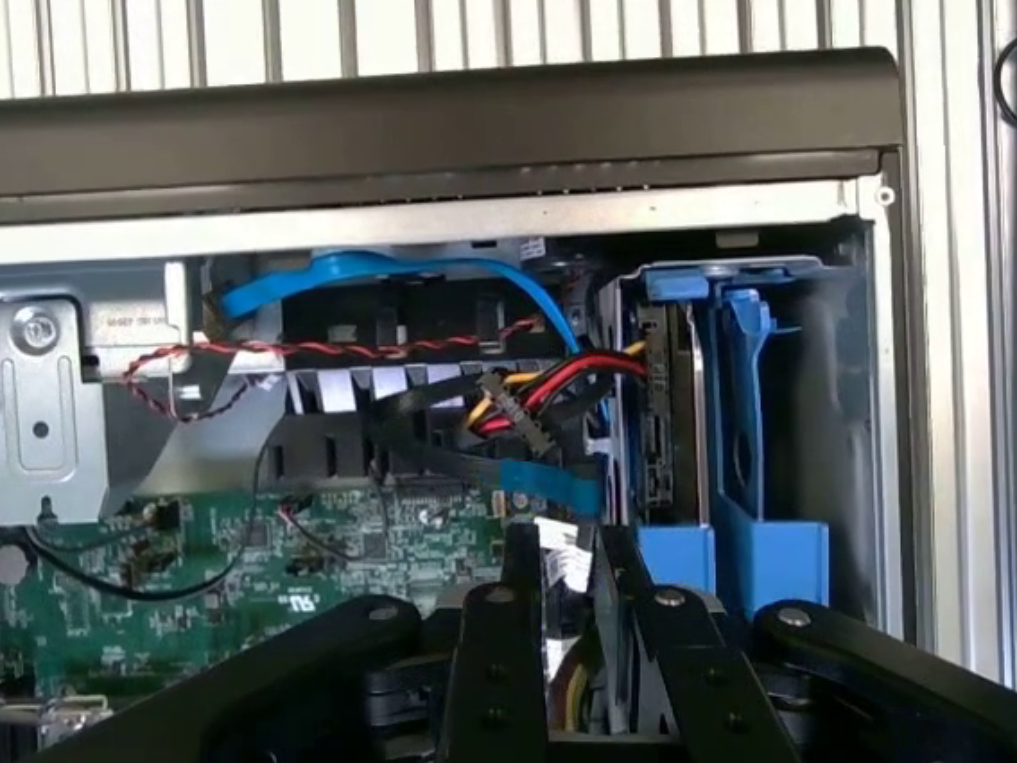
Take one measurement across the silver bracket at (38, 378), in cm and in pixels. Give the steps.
Real size ≈ 8.2 cm
Opposite edges: (33, 301), (47, 514)
Apparent size = √((47 − 33)² + (514 − 301)²) = 213 px
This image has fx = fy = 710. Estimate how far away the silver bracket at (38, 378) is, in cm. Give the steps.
Distance = focal length × real size ÷ apparent size = 710 × 8.2 ÷ 213 = 27.3 cm
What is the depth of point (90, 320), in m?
0.267
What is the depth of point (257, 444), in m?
0.358
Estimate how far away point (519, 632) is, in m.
0.095
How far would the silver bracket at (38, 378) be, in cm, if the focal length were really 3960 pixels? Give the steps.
Distance = focal length × real size ÷ apparent size = 3960 × 8.2 ÷ 213 = 152.5 cm
